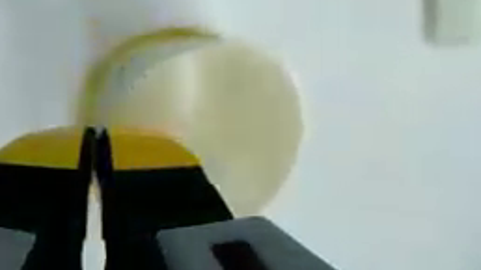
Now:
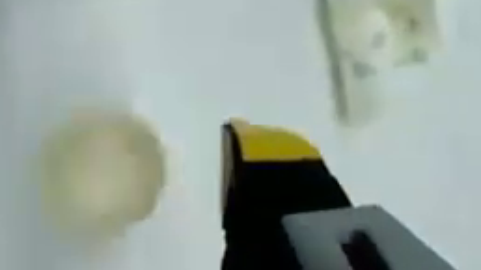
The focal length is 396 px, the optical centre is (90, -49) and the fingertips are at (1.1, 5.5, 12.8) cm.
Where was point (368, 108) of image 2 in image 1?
[467, 30]
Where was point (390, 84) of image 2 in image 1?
out of view
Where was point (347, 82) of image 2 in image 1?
out of view
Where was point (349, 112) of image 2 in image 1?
[439, 28]
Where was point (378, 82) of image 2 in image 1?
out of view
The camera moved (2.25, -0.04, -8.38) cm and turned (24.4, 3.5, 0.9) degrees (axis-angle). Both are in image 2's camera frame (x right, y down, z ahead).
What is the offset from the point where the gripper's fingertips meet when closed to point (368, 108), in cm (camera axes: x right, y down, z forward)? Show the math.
In image 1: (467, 30)
Lens distortion: too large to triangulate
Depth by eye ≈ 22.7 cm
Right of the camera ≈ 20.9 cm
Down from the camera ≈ 11.8 cm
Offset = (right, down, depth) − fingertips = (20.9, 11.8, 22.7) − (1.1, 5.5, 12.8) = (19.8, 6.3, 9.9) cm
Would closing now pinch that exact spot? no
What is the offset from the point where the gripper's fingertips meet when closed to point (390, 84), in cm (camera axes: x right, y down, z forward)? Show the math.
In image 1: out of view, so can't triangulate
Depth by eye ≈ 22.3 cm
Right of the camera ≈ 22.6 cm
Down from the camera ≈ 10.0 cm
Offset = (right, down, depth) − fingertips = (22.6, 10.0, 22.3) − (1.1, 5.5, 12.8) = (21.5, 4.5, 9.5) cm
Would closing now pinch that exact spot? no
